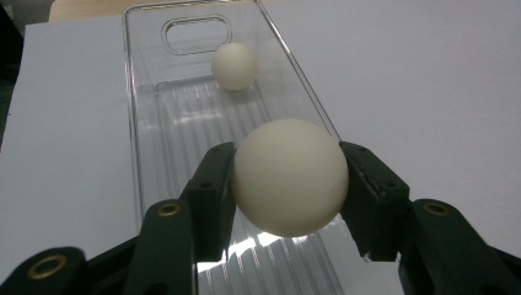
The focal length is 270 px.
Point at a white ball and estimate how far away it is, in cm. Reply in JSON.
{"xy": [234, 63], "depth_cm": 21.6}
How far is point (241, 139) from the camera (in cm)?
21.6
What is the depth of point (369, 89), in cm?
25.9
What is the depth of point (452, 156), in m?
0.22
